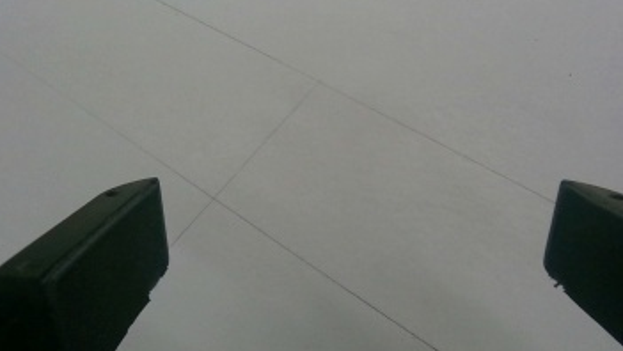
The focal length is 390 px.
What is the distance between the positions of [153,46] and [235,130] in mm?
88

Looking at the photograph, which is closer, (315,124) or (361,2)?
(315,124)

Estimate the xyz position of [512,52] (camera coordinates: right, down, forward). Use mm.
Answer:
(125, -77, 236)

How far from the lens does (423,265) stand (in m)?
0.175

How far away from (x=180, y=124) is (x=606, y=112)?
240 millimetres

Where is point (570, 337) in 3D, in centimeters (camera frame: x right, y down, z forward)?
(10.8, 6.8, 15.9)

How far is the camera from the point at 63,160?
8.19 inches

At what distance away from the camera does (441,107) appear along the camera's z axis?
8.56 inches

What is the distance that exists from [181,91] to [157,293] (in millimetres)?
117

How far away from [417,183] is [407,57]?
0.087 m

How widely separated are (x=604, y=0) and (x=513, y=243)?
0.200 meters

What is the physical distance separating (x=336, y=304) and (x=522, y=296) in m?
0.082

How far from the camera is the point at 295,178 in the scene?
0.653 feet

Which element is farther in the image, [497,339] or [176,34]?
[176,34]

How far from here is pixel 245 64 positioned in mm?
237

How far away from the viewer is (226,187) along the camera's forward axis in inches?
7.78

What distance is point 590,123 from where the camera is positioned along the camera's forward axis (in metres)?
0.209

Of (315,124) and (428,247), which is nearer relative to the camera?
(428,247)

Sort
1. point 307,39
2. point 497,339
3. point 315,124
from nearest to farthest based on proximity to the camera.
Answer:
point 497,339, point 315,124, point 307,39

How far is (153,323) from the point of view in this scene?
0.550 feet

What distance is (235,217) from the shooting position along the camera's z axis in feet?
0.623

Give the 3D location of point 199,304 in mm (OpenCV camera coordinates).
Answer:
(-49, 57, 171)

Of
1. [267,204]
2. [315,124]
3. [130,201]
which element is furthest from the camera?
[315,124]
